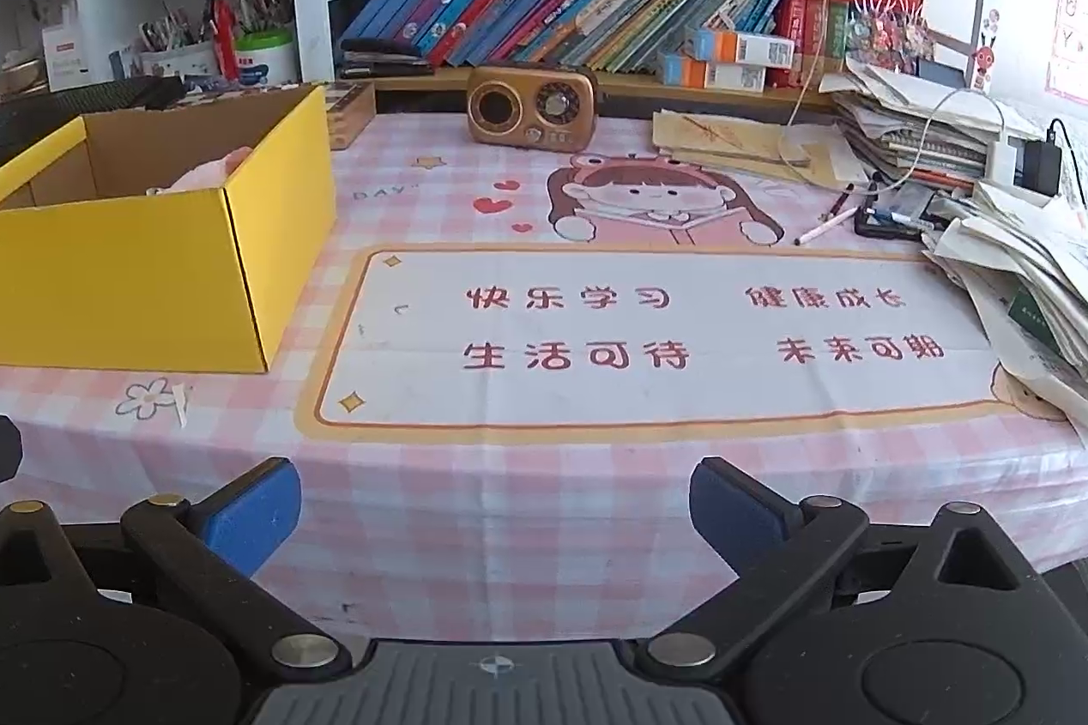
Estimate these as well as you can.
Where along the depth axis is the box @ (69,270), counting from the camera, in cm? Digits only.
31.3
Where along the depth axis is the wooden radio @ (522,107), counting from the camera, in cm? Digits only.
64.1
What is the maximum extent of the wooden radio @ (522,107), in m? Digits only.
0.136
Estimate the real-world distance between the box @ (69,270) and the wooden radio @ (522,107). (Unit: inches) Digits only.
18.4
